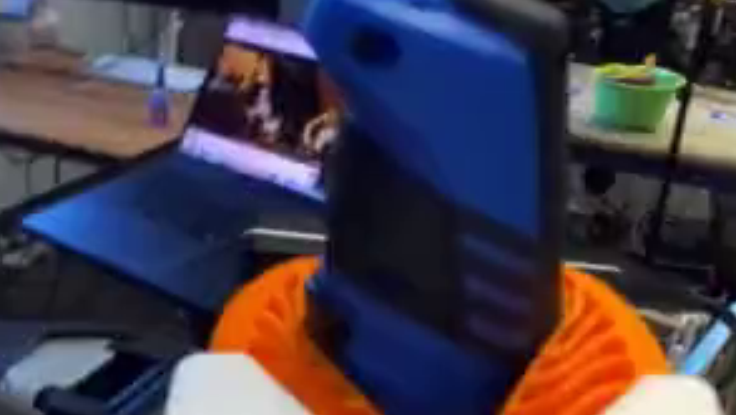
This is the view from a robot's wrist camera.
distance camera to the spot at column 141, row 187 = 1.10 meters
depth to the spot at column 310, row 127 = 1.10 meters
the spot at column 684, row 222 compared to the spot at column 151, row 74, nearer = the spot at column 151, row 74
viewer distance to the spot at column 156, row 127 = 1.66 meters
